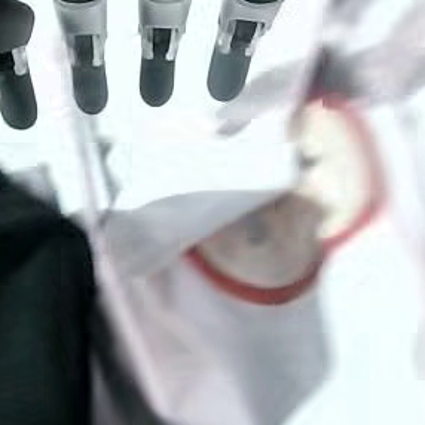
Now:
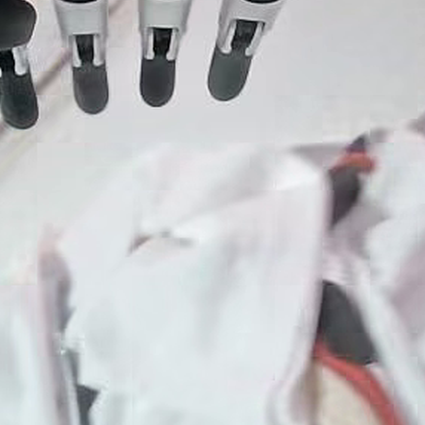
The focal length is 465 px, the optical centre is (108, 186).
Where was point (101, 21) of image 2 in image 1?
on the gripper
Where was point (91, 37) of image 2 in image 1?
on the gripper
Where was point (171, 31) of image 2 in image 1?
on the gripper
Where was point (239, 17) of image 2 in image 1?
on the gripper
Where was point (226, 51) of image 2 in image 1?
on the gripper
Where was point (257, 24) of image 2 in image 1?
on the gripper
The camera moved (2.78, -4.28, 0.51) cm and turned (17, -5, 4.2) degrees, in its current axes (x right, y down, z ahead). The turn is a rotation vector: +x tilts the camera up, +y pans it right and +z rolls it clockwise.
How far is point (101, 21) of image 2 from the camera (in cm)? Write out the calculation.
In image 1: it moves with the camera, so can't triangulate
Depth: about 14.4 cm
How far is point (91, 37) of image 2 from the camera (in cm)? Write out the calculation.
In image 1: it moves with the camera, so can't triangulate
Depth: about 14.8 cm
